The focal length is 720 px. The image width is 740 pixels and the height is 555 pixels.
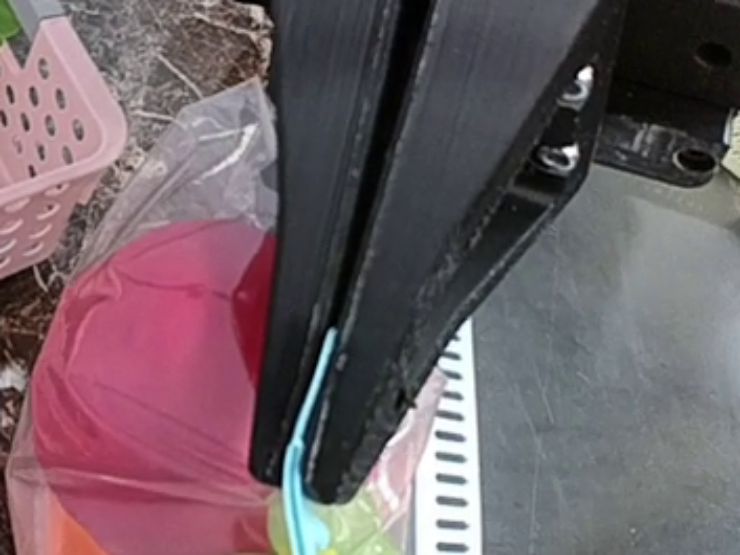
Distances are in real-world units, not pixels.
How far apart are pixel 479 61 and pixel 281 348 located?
1.59 inches

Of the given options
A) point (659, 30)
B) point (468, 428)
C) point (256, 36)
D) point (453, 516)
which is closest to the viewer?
point (659, 30)

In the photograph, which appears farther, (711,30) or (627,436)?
(627,436)

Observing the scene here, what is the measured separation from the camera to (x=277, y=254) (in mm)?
86

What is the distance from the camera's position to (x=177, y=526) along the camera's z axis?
0.108 m

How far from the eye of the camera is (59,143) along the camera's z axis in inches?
9.35

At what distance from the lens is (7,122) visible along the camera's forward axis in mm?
266

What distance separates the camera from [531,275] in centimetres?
42.7

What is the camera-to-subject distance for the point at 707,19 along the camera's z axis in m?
0.097

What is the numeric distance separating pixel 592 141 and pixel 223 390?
72 millimetres

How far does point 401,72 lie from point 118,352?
0.065 meters

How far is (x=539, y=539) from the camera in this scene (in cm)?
34.3

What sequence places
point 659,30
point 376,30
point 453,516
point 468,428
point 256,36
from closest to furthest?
point 376,30 → point 659,30 → point 453,516 → point 468,428 → point 256,36

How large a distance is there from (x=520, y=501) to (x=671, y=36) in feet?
0.943

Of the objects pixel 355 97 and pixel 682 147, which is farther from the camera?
pixel 682 147

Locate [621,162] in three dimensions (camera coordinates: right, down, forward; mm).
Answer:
(48, -21, 129)

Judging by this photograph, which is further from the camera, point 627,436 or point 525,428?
point 627,436

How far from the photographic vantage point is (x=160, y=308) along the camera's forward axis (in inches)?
4.50

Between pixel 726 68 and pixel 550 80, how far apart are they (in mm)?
49

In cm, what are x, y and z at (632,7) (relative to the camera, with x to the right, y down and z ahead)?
(4.1, -4.1, 10.1)

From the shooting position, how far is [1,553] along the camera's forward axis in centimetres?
21.6

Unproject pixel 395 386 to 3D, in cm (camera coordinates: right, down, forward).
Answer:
(0.3, 1.3, 8.9)

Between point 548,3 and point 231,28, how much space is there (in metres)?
0.351
